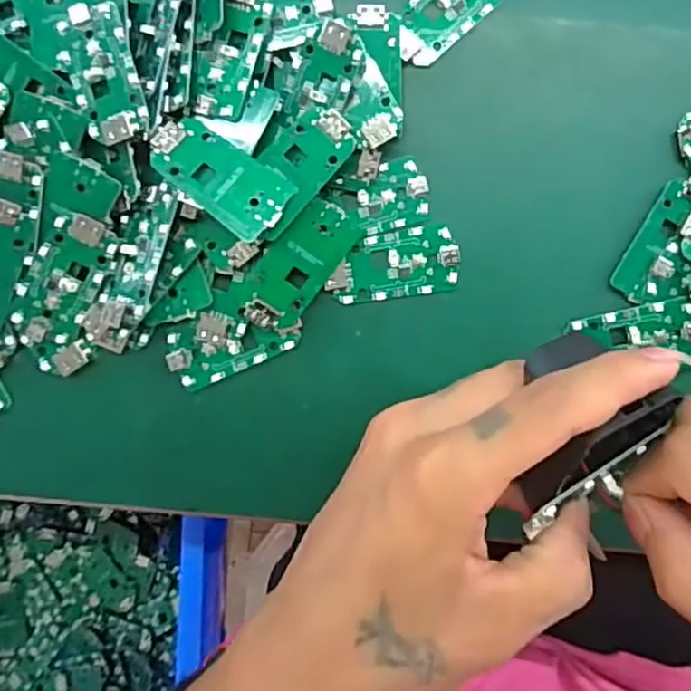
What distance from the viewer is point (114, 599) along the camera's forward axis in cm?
71.6

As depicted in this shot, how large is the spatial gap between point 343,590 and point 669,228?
0.208 meters

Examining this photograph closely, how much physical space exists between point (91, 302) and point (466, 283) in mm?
174

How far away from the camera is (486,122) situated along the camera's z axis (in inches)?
11.56

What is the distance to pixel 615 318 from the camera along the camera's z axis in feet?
0.960

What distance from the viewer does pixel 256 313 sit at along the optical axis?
1.003ft

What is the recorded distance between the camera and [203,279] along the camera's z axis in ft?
1.020

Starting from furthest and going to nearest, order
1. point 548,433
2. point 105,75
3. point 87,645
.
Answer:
1. point 87,645
2. point 105,75
3. point 548,433

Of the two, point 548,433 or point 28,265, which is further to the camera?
point 28,265

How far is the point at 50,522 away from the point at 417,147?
0.601 m

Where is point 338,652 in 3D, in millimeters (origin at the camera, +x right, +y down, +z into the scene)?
(0, 84, 210)

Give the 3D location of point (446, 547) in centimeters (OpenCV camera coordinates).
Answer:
(3.0, 5.4, 19.7)

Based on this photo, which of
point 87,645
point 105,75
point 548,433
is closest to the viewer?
point 548,433

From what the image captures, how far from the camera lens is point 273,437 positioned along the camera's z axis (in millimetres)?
332

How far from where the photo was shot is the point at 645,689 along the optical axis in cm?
38.4

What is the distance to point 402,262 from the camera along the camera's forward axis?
30.4cm

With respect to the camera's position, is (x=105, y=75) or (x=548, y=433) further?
(x=105, y=75)

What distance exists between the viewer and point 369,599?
20.5 centimetres

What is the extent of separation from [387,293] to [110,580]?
52.5 cm

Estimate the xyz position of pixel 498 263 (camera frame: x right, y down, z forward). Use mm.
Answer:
(73, -40, 300)

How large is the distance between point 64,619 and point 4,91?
1.875 feet

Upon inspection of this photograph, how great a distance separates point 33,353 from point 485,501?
23.1cm

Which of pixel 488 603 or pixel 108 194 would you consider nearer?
pixel 488 603
